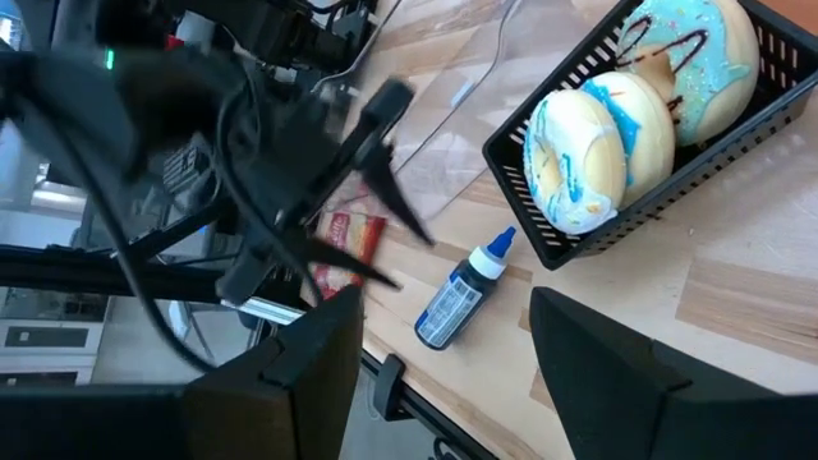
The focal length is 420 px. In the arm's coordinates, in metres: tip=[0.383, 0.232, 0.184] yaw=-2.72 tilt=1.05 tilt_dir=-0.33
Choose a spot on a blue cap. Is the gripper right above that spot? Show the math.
Blue cap: at (501, 243)
Going straight down, the gripper lands at: (714, 326)
Offset right in the picture ~ -0.127 m
Offset up in the picture ~ 0.070 m
Picture right, in the arm's axes = (cos(yaw), sin(yaw)) = (cos(-2.72), sin(-2.72)) = (-0.912, -0.409)
Picture up, in the arm's axes = (-sin(yaw), cos(yaw)) = (0.409, -0.912)
Move = offset right * picture right + offset up * picture up = -0.127 * (-0.912, -0.409) + 0.070 * (0.409, -0.912) = (0.144, -0.012) m
Target = tip + move = (0.383, 0.232) + (0.144, -0.012) = (0.527, 0.220) m
Length of the move = sqrt(0.144**2 + (-0.012)**2) = 0.144 m
Lined up (within 0.02 m)? 0.144 >= 0.02, so no
